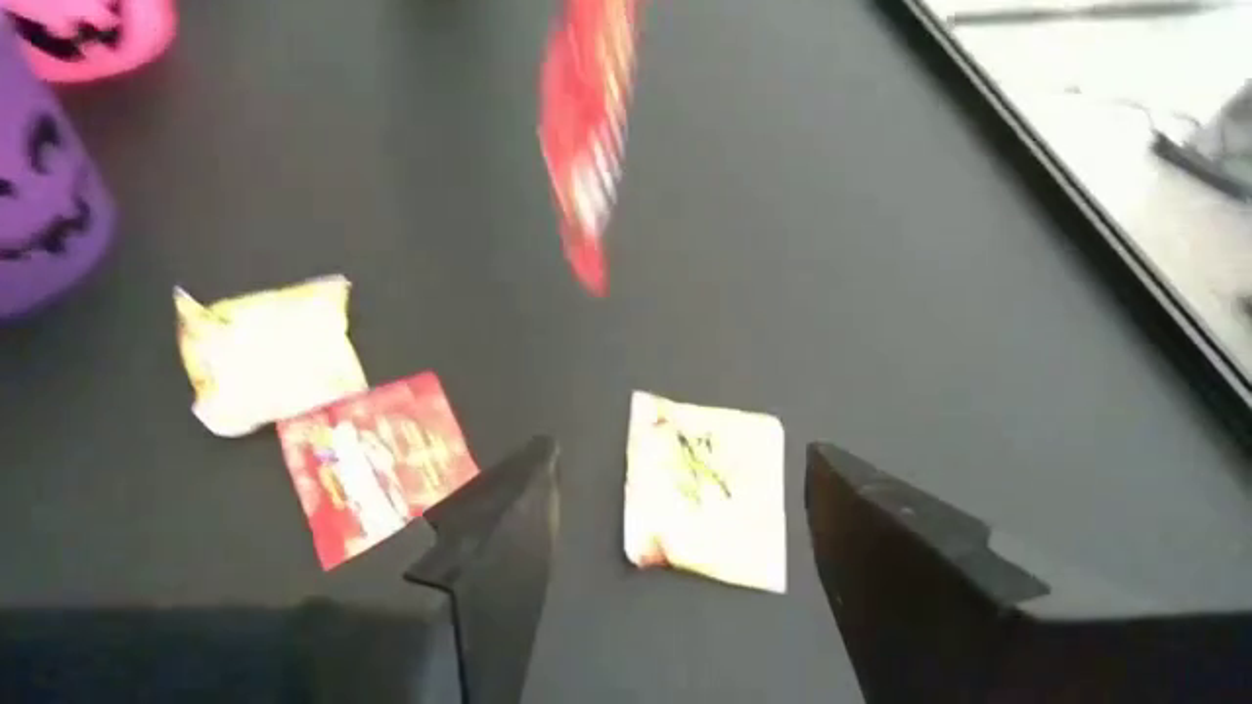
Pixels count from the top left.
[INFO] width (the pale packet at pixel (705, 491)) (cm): 7.6
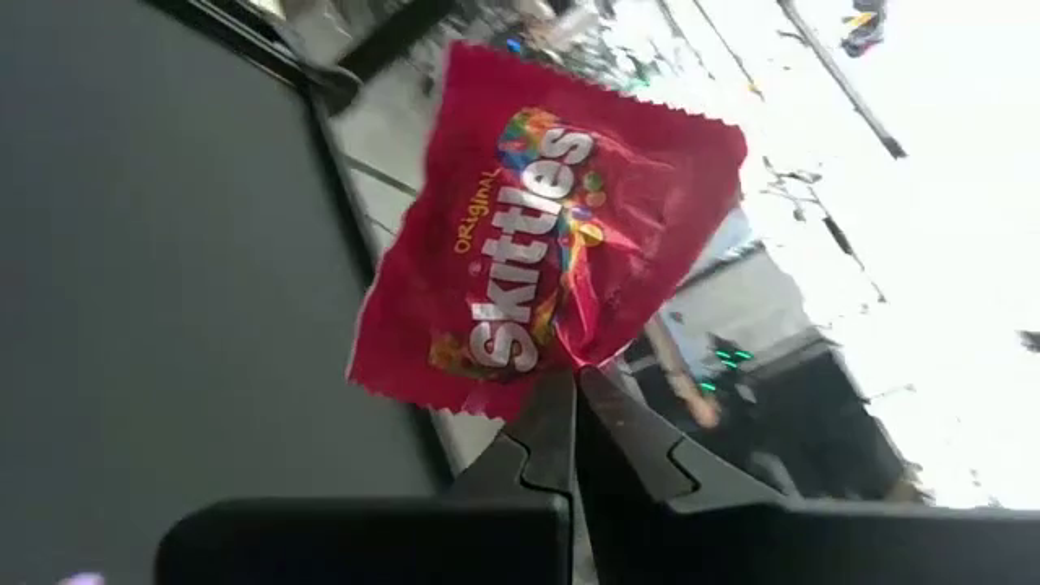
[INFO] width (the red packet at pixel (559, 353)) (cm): 6.3
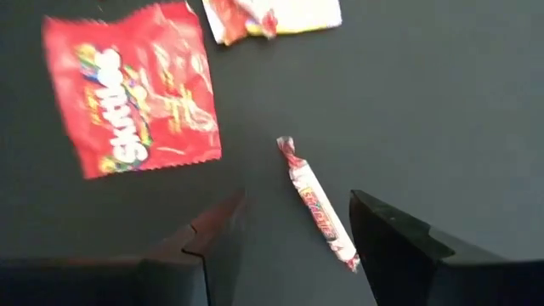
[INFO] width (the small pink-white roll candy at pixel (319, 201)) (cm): 1.2
